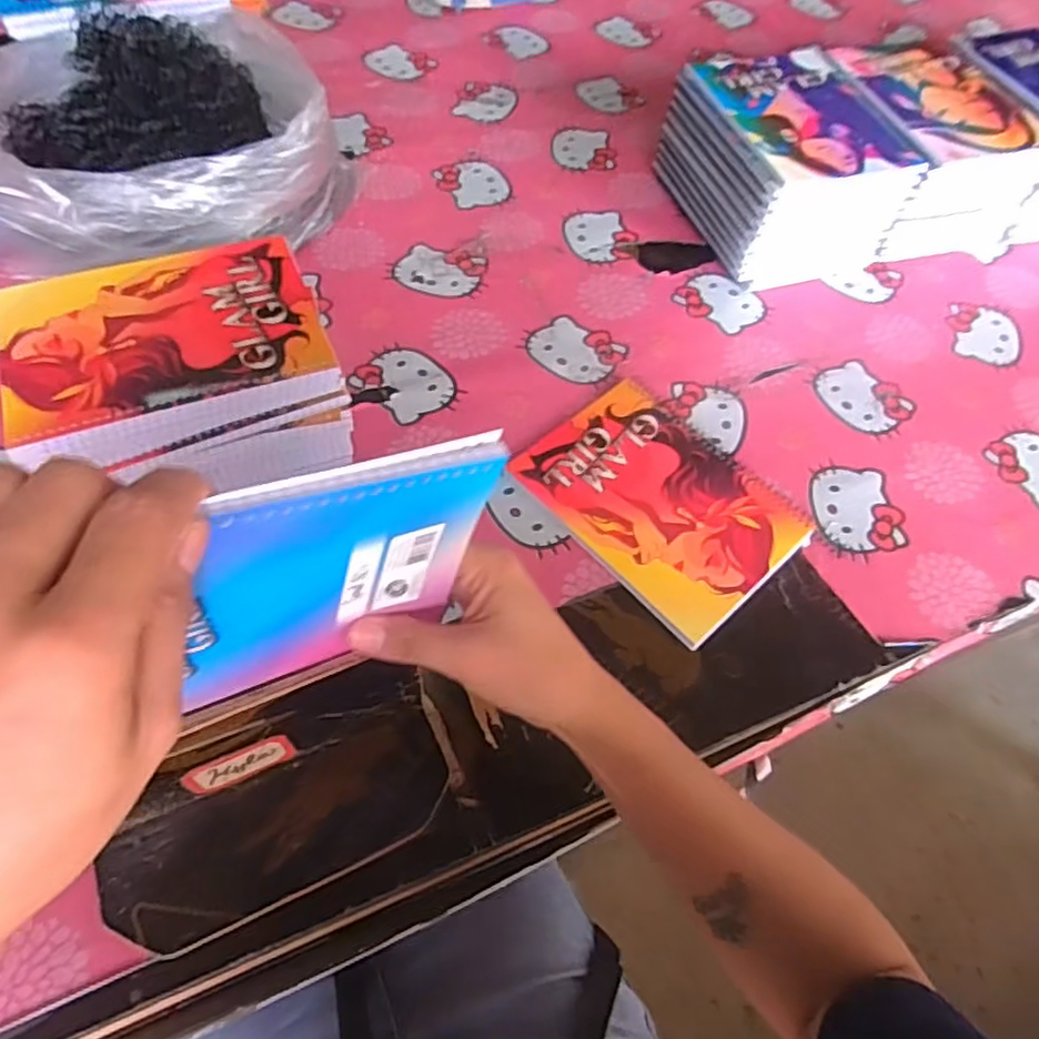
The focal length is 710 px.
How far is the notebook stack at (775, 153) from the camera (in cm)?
70.2
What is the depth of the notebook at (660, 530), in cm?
55.1
